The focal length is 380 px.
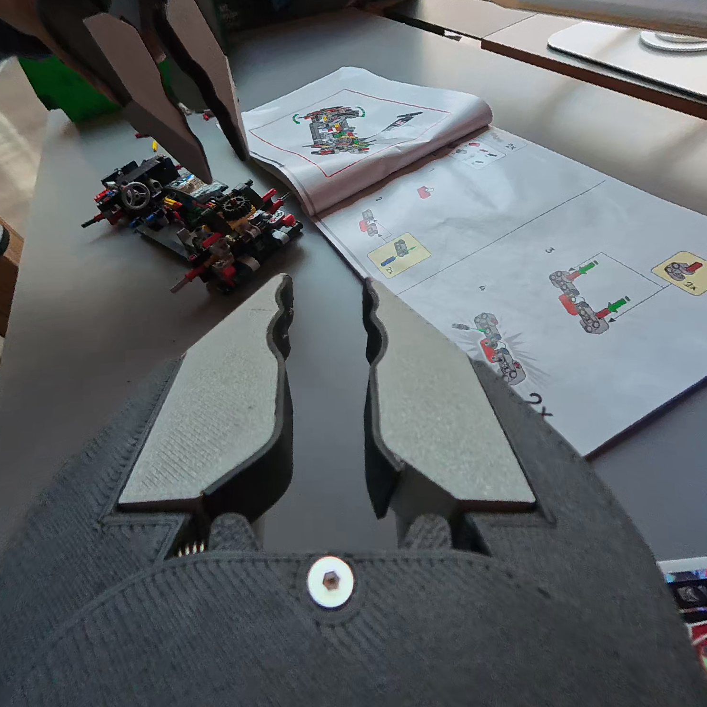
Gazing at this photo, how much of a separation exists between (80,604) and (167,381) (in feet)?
0.143

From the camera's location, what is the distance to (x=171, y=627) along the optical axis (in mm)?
48

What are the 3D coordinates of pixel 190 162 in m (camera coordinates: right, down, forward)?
(-0.106, -0.125, 0.228)

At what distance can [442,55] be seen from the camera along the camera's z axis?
434 millimetres

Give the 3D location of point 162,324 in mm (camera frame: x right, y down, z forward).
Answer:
(-140, -23, 268)

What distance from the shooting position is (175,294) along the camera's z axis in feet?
0.932

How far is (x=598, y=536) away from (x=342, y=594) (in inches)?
1.59

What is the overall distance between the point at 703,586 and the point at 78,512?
0.640ft

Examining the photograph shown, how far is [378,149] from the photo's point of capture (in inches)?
12.13

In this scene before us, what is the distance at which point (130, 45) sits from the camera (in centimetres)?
18.8

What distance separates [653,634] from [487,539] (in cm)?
2.1

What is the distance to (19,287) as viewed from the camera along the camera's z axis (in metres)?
0.329

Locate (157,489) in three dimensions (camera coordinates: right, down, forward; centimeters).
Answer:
(-3.3, 2.2, 6.5)

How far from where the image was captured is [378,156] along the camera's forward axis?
0.996ft

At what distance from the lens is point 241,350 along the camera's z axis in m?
0.095

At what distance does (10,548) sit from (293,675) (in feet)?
0.151

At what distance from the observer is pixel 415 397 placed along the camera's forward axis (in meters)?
0.086
